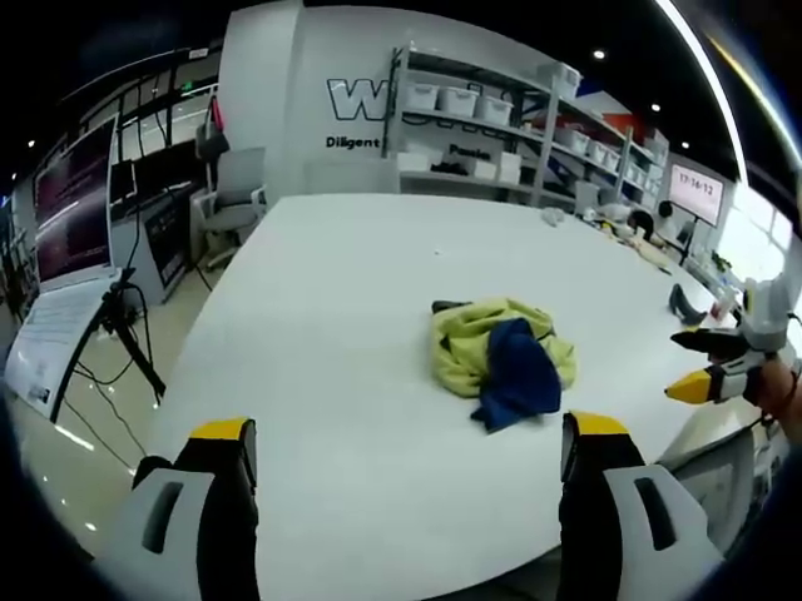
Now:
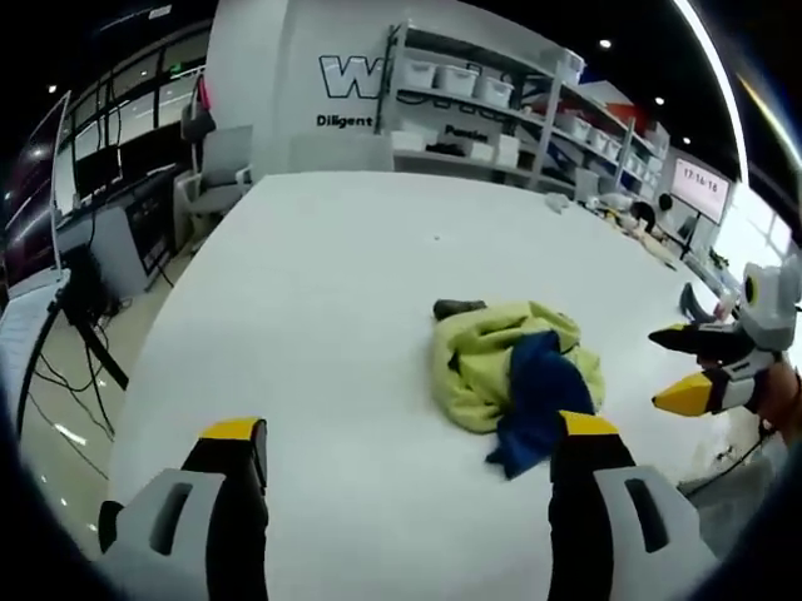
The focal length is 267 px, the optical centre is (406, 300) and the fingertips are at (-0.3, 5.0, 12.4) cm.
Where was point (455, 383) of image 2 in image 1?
[446, 358]
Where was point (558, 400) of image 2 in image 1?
[529, 374]
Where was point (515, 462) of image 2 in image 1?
[494, 419]
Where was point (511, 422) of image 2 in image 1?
[491, 388]
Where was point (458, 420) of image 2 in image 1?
[448, 385]
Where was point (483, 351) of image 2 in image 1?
[467, 334]
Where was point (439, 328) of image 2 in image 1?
[433, 319]
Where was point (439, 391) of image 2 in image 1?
[433, 365]
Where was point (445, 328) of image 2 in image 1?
[437, 318]
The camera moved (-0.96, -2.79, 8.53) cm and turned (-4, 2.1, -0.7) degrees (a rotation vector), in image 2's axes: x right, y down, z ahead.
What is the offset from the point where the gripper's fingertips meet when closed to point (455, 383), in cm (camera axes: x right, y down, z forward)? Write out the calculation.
Match in image 1: (446, 358)
Lens distortion: small
With the camera's turn undone = (446, 358) rotated by (4, -2.1, 0.7) degrees = (435, 339)
Disparity in y = 339 - 383 = -44 px
Pixels from centre = 339 - 300 = 39 px
Depth = (focal length * move down - pixels from centre * move ahead) / disparity = (267 * (-2.79) - 39 * 8.53) / (-44) = (-744.93 - 332.67) / (-44) = -1077.6 / (-44) = 24.5 cm
Right of the camera: about 4.7 cm
Down from the camera: about 8.0 cm
Offset = (right, down, depth) - fingertips = (4.7, 8.0, 24.5) - (-0.3, 5.0, 12.4) = (5.0, 3.0, 12.1) cm
Between the fingers? no
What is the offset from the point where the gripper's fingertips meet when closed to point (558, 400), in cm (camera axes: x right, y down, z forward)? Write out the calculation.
Match in image 1: (529, 374)
Lens distortion: too large to triangulate
Depth by eye: about 20.4 cm
Right of the camera: about 13.9 cm
Down from the camera: about 9.1 cm
Offset = (right, down, depth) - fingertips = (13.9, 9.1, 20.4) - (-0.3, 5.0, 12.4) = (14.2, 4.1, 8.0) cm
Between the fingers? no
